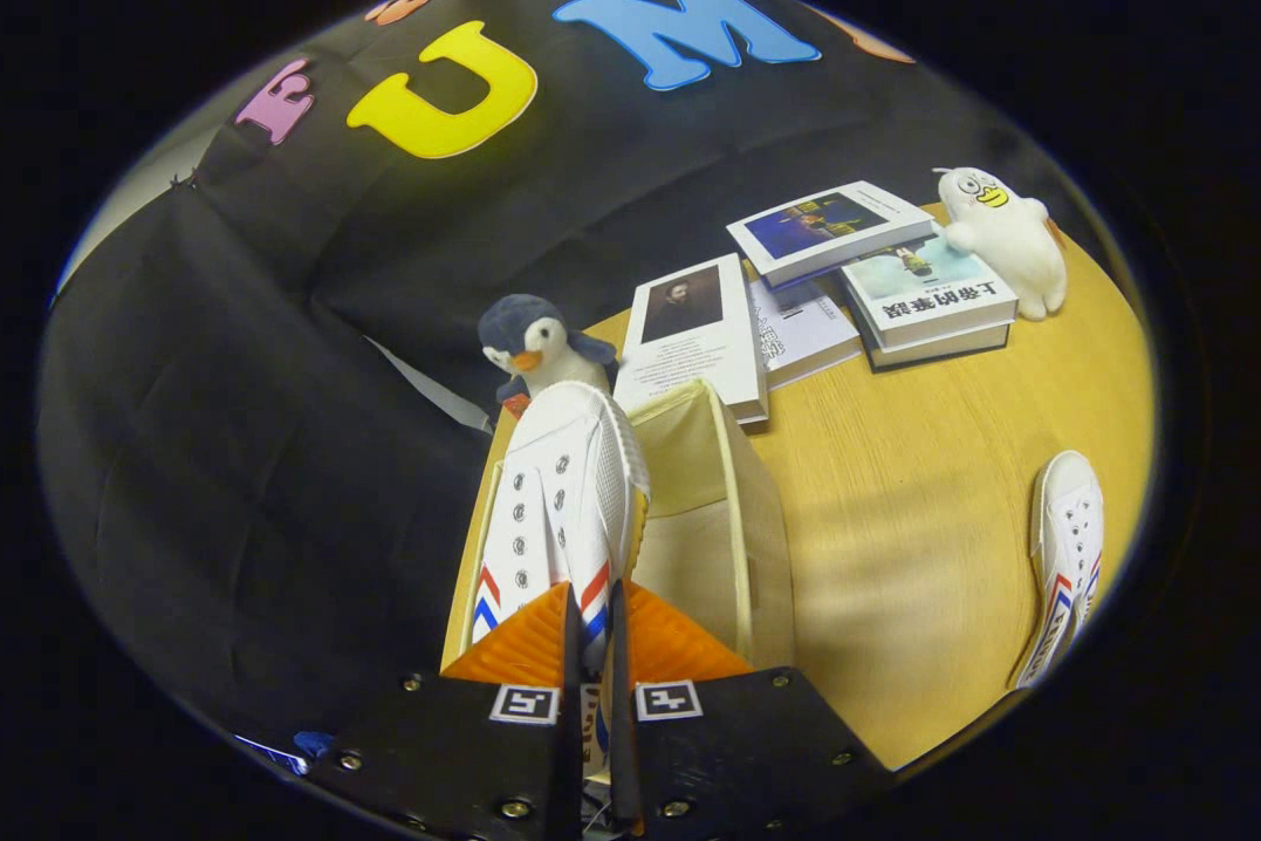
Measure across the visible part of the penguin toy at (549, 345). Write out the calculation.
Real size ≈ 14.5 cm
Edges: (483, 350), (603, 342)
Size in pixels = sqrt((603 - 483)^2 + (350 - 342)^2) = 120 px
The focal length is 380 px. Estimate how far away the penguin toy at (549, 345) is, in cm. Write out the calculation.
Depth = focal length * real size / size in pixels = 380 * 14.5 / 120 = 45.9 cm
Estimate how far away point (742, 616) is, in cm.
13.8
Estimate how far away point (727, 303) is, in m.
0.41
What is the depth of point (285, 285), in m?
0.63
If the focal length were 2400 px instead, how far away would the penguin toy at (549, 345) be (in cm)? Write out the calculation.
Depth = focal length * real size / size in pixels = 2400 * 14.5 / 120 = 290.0 cm
